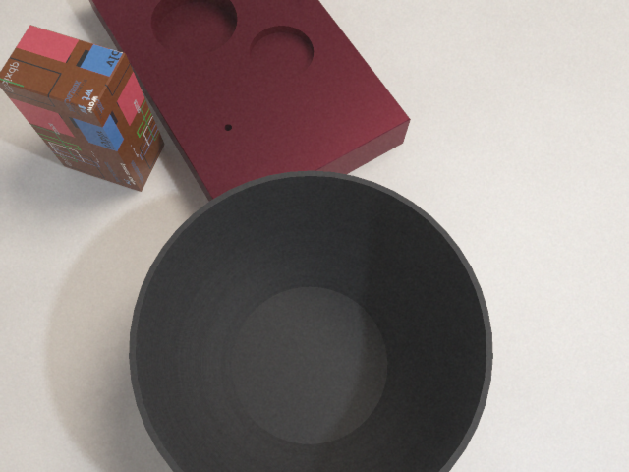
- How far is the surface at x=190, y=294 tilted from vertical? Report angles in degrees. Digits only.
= 22
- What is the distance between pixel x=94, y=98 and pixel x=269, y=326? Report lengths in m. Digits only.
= 0.140
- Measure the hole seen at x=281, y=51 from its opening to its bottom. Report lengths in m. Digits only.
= 0.006
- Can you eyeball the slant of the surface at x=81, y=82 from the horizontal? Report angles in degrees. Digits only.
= 0
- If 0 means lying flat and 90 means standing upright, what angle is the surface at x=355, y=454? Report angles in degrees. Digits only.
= 48
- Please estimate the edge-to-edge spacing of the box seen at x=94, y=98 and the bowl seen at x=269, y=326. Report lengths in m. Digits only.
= 0.065
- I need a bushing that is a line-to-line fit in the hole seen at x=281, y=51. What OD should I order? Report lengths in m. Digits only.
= 0.038
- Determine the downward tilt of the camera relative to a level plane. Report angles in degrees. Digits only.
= 69
